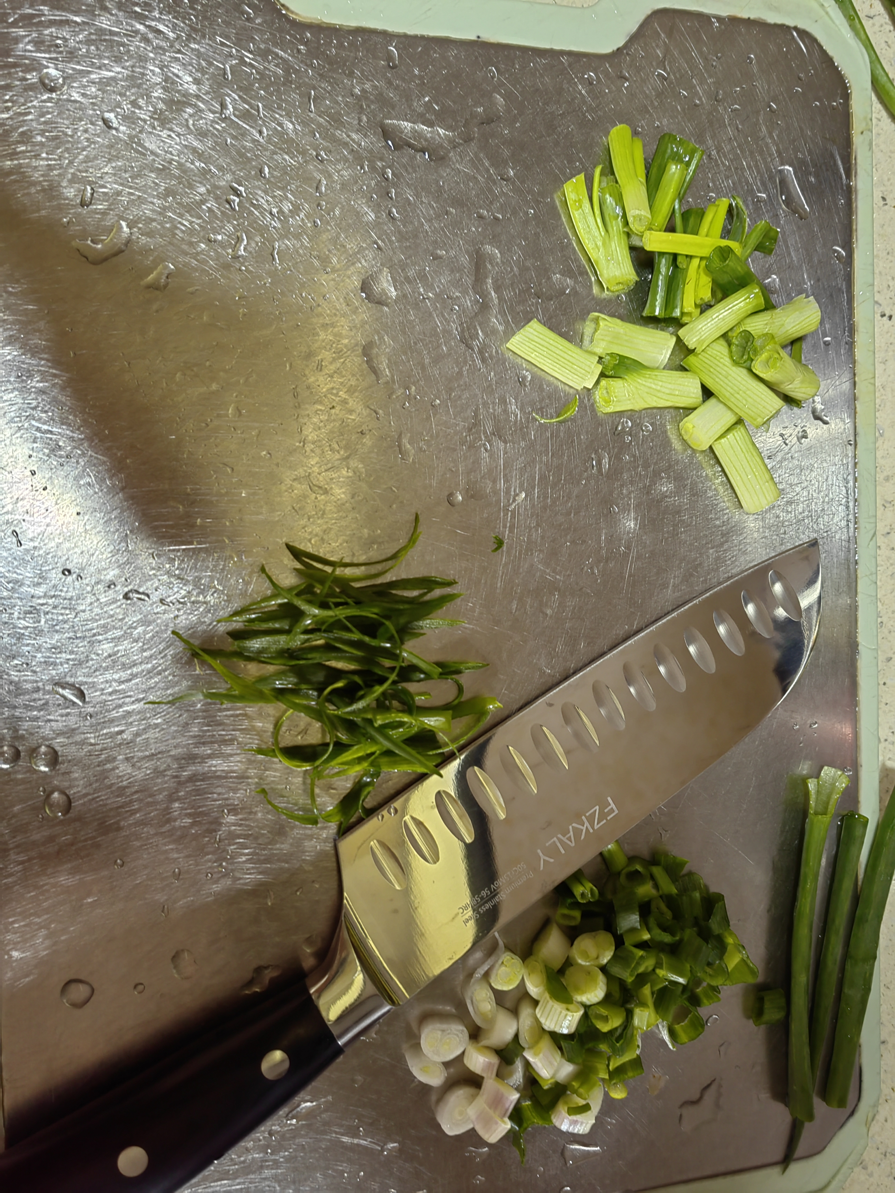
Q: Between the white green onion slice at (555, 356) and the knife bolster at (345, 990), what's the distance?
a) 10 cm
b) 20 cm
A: b) 20 cm
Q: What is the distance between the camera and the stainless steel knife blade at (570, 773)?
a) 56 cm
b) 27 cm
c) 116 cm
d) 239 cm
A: b) 27 cm
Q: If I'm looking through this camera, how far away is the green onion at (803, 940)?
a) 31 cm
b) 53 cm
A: a) 31 cm
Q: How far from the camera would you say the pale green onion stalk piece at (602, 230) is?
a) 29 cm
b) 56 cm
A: a) 29 cm
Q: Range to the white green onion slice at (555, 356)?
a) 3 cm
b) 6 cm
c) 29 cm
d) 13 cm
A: c) 29 cm
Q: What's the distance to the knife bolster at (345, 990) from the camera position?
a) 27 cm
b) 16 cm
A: a) 27 cm
